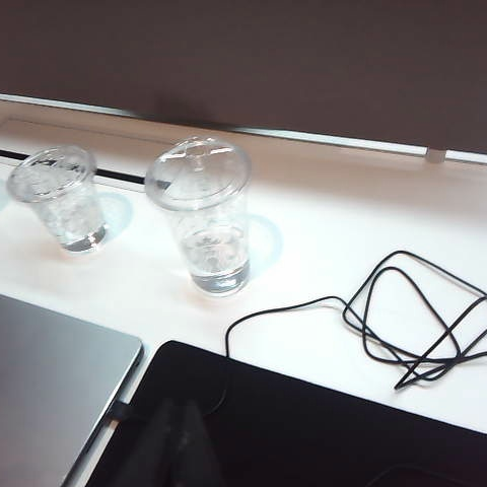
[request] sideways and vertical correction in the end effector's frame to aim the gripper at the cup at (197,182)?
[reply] Left 2.2cm; down 8.4cm
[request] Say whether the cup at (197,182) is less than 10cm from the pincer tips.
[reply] No
